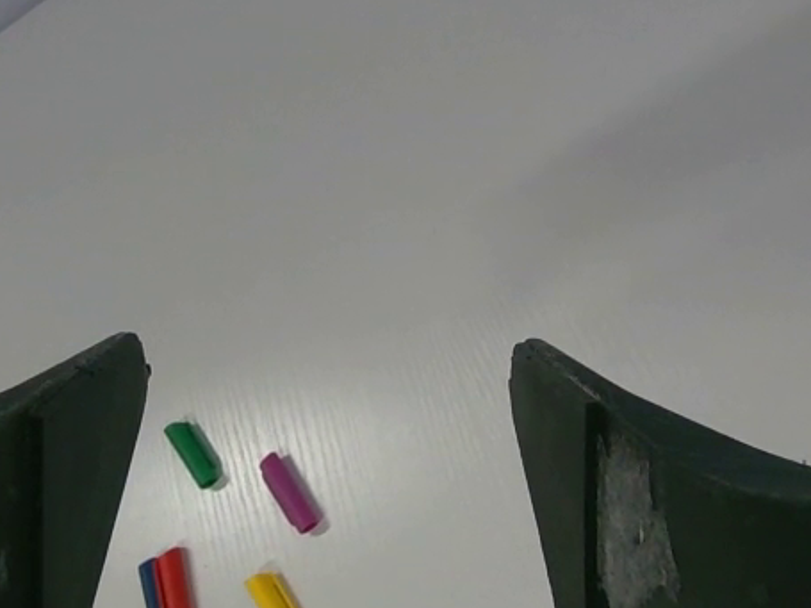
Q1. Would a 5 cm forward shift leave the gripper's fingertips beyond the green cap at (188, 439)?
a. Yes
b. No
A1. b

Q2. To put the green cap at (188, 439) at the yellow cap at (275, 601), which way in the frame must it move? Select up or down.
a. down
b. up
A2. a

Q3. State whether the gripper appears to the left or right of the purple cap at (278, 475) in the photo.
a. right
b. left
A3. a

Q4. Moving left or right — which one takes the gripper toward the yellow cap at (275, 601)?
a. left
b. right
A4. a

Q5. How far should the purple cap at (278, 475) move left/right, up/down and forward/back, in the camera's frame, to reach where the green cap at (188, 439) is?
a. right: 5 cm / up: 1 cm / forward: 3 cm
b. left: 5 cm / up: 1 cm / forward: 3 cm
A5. b

